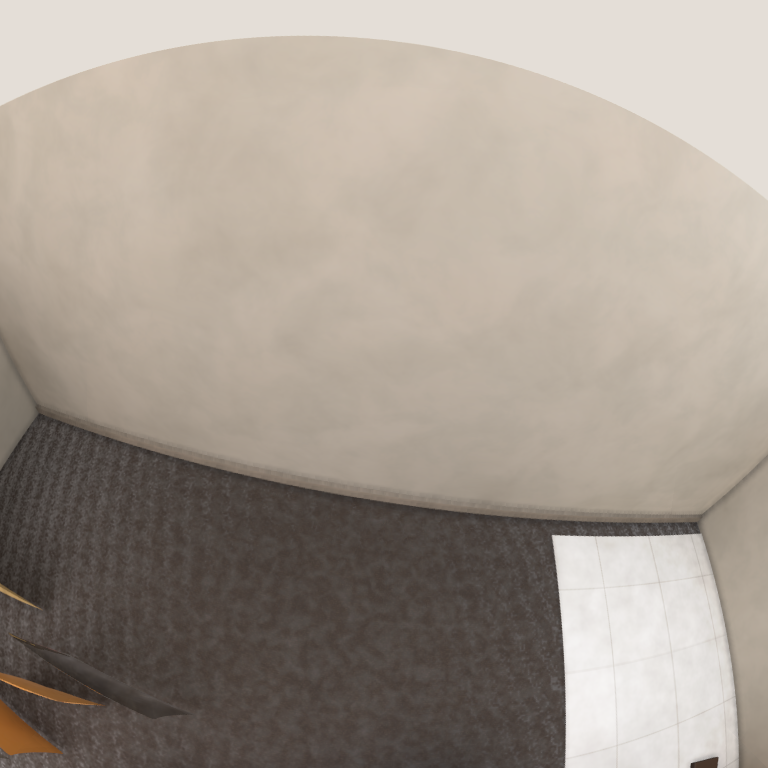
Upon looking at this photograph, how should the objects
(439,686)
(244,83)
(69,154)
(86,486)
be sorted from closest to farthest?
(244,83), (69,154), (439,686), (86,486)

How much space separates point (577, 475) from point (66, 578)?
2.003 m

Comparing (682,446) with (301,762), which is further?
(682,446)

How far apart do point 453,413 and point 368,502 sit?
580mm

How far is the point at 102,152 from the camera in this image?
0.619m

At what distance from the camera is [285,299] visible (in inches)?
35.09

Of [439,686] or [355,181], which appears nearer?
[355,181]

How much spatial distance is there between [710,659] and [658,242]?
1.832 m

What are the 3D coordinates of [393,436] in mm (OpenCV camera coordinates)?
(30, 168, 1204)

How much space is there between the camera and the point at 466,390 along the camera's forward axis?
1.037 metres

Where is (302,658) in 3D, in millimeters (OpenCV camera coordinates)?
(-262, 884, 976)

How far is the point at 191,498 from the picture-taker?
1322 mm

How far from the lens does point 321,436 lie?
1242mm

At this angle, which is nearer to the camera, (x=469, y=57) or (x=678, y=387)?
(x=469, y=57)

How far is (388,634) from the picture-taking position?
1.078m

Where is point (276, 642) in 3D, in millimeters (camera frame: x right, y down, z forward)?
(-351, 844, 1000)

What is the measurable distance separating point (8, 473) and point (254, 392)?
145.7 centimetres

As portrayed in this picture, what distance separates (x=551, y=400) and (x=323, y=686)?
1139 millimetres

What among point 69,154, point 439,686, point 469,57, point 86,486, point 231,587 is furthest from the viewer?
point 86,486

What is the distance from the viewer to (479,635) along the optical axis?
109.7cm

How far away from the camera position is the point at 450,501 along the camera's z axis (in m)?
1.444

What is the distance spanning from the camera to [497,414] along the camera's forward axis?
1090mm

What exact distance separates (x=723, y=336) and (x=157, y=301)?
1645 millimetres
